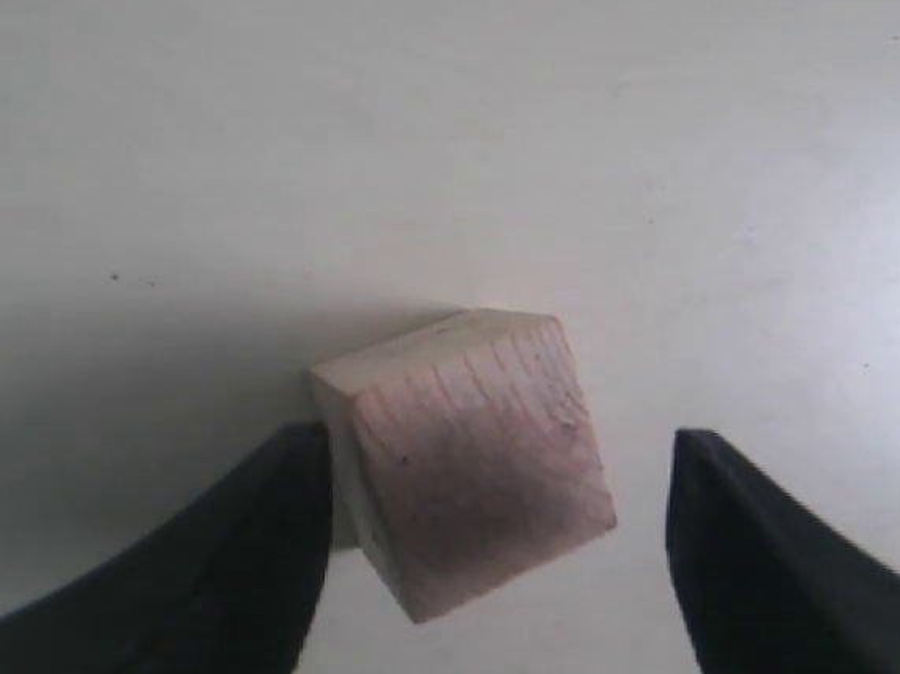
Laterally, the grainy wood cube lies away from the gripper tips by 0.7 cm left.
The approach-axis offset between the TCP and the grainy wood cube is 0.6 cm.
